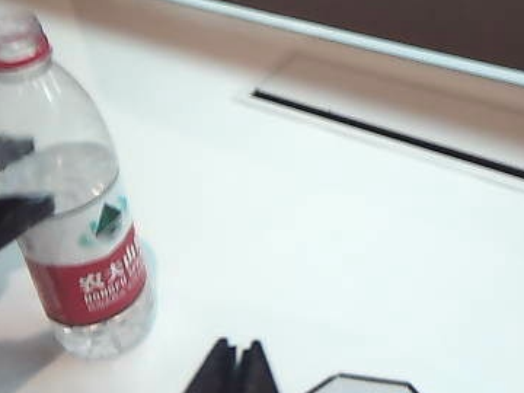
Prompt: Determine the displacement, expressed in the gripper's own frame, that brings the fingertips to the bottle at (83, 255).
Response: 113 mm to the left, then 169 mm down, then 198 mm forward

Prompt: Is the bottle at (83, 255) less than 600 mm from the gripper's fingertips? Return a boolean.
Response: true

